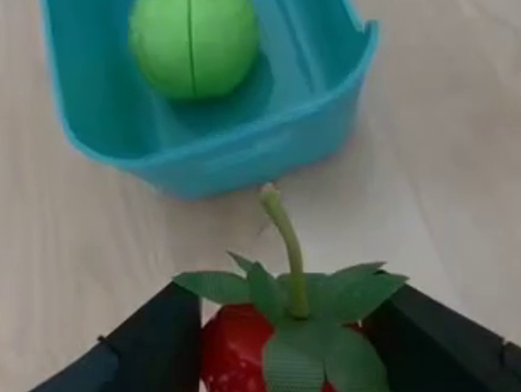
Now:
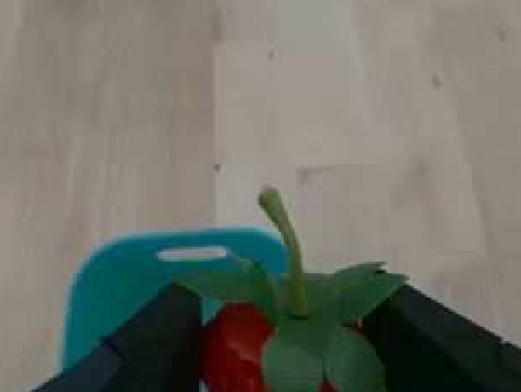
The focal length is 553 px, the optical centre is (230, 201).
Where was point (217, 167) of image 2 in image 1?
out of view
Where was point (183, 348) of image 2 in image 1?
on the gripper
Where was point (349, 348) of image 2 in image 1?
on the gripper
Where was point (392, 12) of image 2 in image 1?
out of view
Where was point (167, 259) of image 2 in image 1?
out of view
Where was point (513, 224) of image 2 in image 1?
out of view
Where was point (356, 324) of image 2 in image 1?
on the gripper
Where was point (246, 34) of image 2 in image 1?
out of view
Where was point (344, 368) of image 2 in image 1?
on the gripper
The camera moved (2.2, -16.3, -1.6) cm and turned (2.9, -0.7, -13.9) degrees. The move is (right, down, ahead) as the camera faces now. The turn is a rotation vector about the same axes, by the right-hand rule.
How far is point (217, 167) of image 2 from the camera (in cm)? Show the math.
Match in image 1: out of view, so can't triangulate
Depth ≈ 32.2 cm
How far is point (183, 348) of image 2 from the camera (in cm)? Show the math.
Match in image 1: it moves with the camera, so can't triangulate
Depth ≈ 7.5 cm
